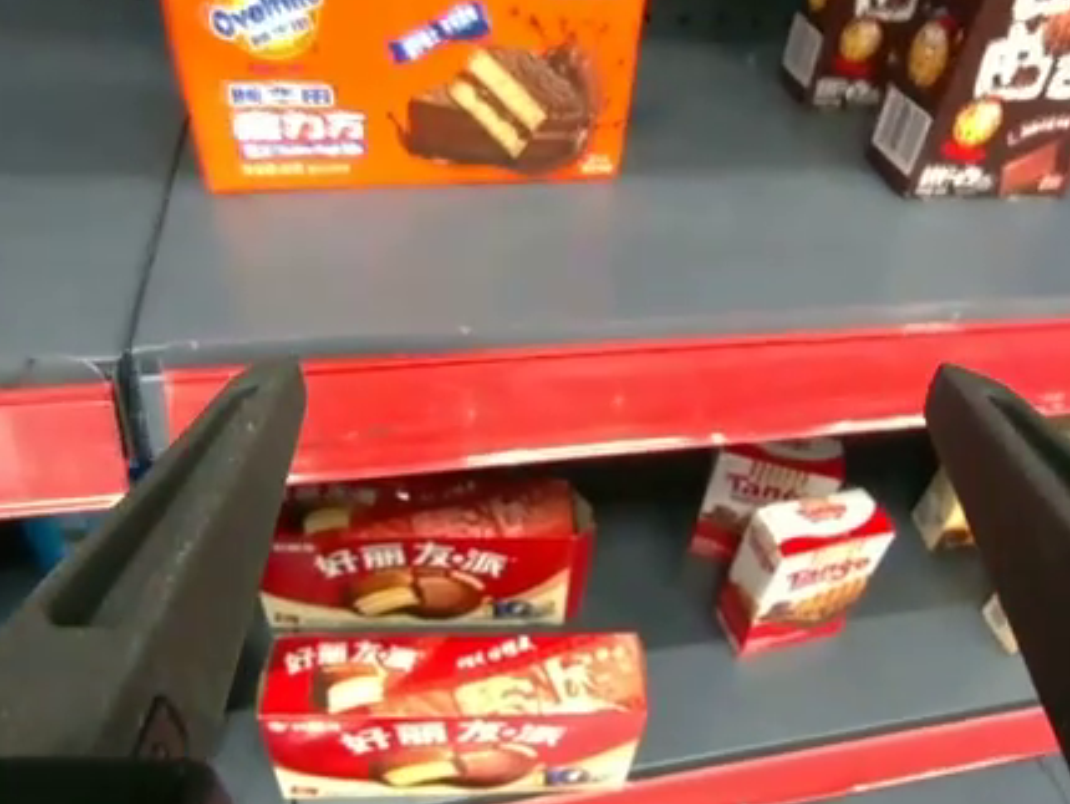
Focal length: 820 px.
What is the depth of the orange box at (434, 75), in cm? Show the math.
Actual span ≈ 16.0 cm
Edge pixels: (180, 75), (633, 75)
Span in the image = 633 - 180 = 453 px
Distance = focal length * actual span / span in the image = 820 * 16.0 / 453 = 29.0 cm
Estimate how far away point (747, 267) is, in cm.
30.4
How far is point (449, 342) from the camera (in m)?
0.258
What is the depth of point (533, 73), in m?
0.300
